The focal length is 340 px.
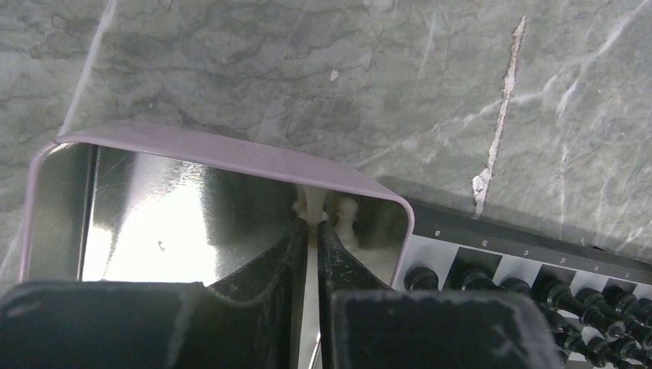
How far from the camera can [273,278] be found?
8.3 centimetres

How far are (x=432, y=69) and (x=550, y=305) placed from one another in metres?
0.153

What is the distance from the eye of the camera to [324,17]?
0.142 metres

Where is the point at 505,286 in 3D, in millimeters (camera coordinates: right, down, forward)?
(99, 57, 186)

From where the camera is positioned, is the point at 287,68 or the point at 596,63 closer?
the point at 287,68

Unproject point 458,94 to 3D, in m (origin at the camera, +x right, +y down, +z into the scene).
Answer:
(0.066, -0.045, 0.169)

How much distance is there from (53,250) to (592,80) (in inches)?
10.75

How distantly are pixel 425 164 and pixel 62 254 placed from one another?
6.39 inches

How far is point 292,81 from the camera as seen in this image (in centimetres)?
14.5

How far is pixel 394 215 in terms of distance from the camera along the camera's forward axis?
0.144m

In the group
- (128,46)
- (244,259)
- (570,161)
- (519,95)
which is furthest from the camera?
(570,161)

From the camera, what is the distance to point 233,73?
0.451 ft

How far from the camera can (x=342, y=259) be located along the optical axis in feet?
0.320

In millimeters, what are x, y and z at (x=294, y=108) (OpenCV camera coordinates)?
(-14, -33, 148)

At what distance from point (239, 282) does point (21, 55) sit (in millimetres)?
115

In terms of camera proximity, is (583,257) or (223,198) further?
(583,257)

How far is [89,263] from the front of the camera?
0.453ft

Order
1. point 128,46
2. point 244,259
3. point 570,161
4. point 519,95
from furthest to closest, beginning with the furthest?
point 570,161
point 519,95
point 244,259
point 128,46

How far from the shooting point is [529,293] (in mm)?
197

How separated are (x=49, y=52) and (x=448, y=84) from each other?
165 mm

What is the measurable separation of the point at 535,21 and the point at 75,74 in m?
0.208

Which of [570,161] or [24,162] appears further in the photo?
[570,161]

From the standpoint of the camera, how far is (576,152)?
202 mm
